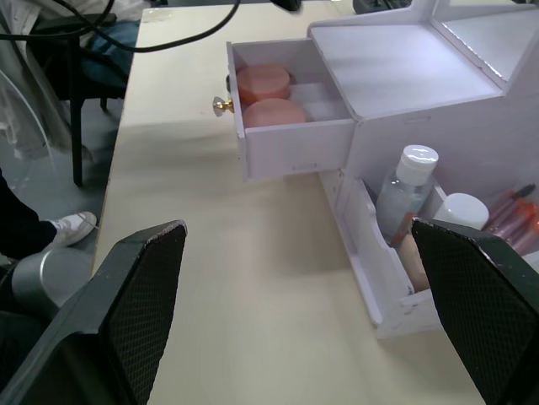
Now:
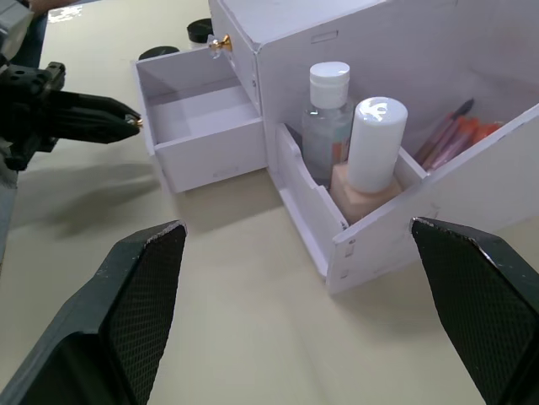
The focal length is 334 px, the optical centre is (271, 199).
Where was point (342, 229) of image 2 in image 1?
[408, 292]
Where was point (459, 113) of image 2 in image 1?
[519, 195]
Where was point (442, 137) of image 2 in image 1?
[499, 215]
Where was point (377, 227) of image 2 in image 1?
hidden
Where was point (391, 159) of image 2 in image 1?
hidden
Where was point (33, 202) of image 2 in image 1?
[124, 198]
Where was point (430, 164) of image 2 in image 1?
hidden
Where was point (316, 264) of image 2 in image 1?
[369, 309]
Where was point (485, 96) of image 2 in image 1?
out of view
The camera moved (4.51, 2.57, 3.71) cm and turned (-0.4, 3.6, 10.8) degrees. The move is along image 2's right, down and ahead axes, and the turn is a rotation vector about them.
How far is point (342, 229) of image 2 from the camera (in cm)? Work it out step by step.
Same point in image 1: (408, 292)
Lens distortion: small
Without the rotation = (408, 292) rotated by (0.4, -3.6, -10.8) degrees = (398, 263)
Shift in x = 398 - 342 = 56 px
Pixels from centre = 398 - 271 = 127 px
Depth = (focal length * move right - pixels from centre * move ahead) / shift = (334 * 4.51 - 127 * 3.71) / 56 = (1506.34 - 471.17) / 56 = 1035.17 / 56 = 18.5 cm
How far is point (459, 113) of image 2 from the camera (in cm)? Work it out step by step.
Same point in image 1: (519, 195)
Lens distortion: small
Without the rotation = (519, 195) rotated by (0.4, -3.6, -10.8) degrees = (483, 150)
Shift in y = 150 - 113 = 37 px
Pixels from centre = 150 - 199 = -49 px
Depth = (focal length * move down - pixels from centre * move ahead) / shift = (334 * 2.57 - (-49) * 3.71) / 37 = (858.38 - (-181.79)) / 37 = 1040.17 / 37 = 28.1 cm
